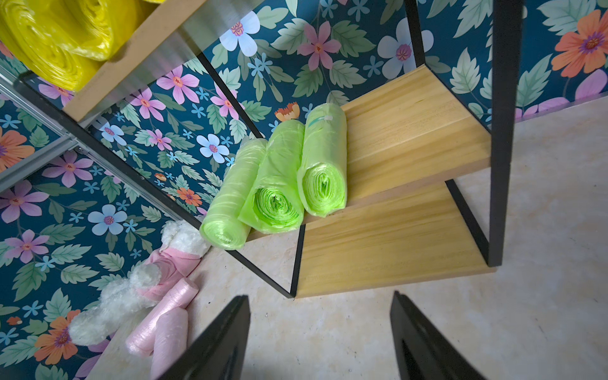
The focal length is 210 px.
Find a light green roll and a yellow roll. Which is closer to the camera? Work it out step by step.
Light green roll: at (224, 230), depth ≈ 21.2 cm
Yellow roll: at (68, 70), depth ≈ 14.4 cm
Comparison: 14.4 < 21.2
Answer: yellow roll
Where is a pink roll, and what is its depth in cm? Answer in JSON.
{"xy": [178, 297], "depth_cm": 45.9}
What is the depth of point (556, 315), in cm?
21.0
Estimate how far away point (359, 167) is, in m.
0.22
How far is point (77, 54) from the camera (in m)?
0.13
